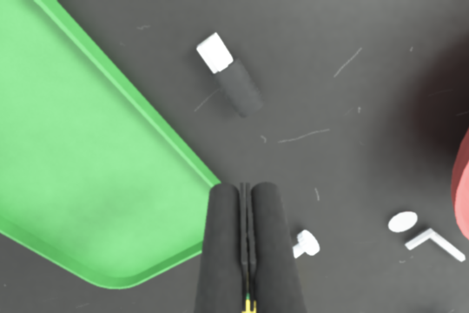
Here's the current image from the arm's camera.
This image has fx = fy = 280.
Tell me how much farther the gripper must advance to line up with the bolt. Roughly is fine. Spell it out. Seventy-five millimetres
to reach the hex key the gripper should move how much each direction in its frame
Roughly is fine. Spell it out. Right one hundred seventy-four millimetres / down one hundred twenty-two millimetres / forward ninety-four millimetres
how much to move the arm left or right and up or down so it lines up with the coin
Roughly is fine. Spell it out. Right one hundred thirty-eight millimetres / down one hundred one millimetres
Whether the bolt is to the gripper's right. Yes
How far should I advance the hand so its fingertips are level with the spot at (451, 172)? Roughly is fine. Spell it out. Ninety-six millimetres
